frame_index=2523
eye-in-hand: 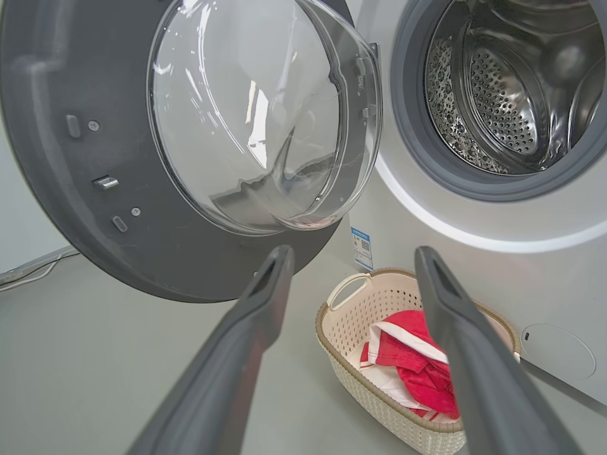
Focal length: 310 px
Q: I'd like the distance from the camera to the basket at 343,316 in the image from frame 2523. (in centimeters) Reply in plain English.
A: The z-distance from the camera to the basket at 343,316 in the image from frame 2523 is 54.9 centimeters.
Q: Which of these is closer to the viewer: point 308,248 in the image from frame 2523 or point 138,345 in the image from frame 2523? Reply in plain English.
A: Between point 308,248 in the image from frame 2523 and point 138,345 in the image from frame 2523, the one more in the foreground is point 308,248 in the image from frame 2523.
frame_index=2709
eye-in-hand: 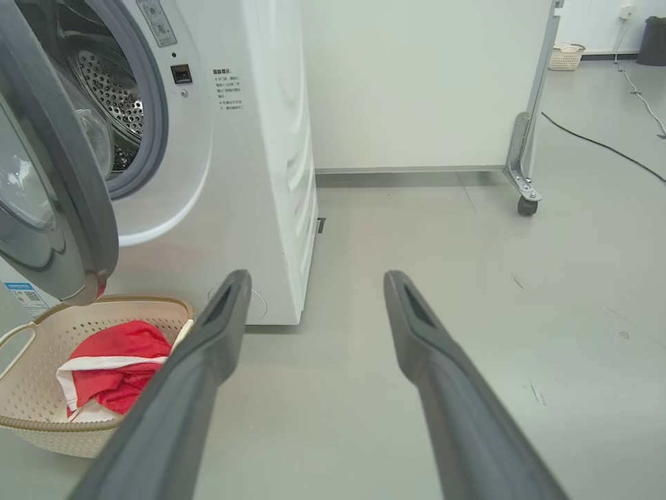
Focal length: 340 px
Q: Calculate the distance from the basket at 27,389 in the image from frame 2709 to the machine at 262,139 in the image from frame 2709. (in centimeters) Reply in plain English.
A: A string stretched from the basket at 27,389 in the image from frame 2709 to the machine at 262,139 in the image from frame 2709 would measure 50.7 centimeters.
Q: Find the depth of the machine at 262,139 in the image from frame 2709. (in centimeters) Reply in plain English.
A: Looking through the camera, the machine at 262,139 in the image from frame 2709 is about 40.9 centimeters away.
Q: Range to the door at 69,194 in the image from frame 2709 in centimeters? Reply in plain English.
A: The camera's distance to the door at 69,194 in the image from frame 2709 comes out to 24.7 centimeters.
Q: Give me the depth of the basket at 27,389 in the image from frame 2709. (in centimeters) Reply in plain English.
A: In camera coordinates, the basket at 27,389 in the image from frame 2709 has a depth of 46.5 centimeters.
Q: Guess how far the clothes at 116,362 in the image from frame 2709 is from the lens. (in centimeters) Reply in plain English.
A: The clothes at 116,362 in the image from frame 2709 appears at a camera distance of 46.2 centimeters.
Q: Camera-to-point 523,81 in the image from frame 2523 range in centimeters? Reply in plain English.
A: The camera sees point 523,81 in the image from frame 2523 at a depth of 61.2 centimeters.
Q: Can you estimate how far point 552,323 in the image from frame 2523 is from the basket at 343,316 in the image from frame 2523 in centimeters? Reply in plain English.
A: The direct distance between the basket at 343,316 in the image from frame 2523 and point 552,323 in the image from frame 2523 works out to 32.2 centimeters.
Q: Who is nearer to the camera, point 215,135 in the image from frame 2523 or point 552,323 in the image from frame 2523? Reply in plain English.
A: Between point 552,323 in the image from frame 2523 and point 215,135 in the image from frame 2523, the nearer to the camera turns out to be point 215,135 in the image from frame 2523.
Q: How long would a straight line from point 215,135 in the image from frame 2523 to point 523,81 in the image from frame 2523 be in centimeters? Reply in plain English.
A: Measured in 3D, the distance from point 215,135 in the image from frame 2523 to point 523,81 in the image from frame 2523 is 68.0 centimeters.
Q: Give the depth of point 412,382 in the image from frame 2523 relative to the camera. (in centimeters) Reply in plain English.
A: Judging by eye, point 412,382 in the image from frame 2523 is 44.0 centimeters from the camera.
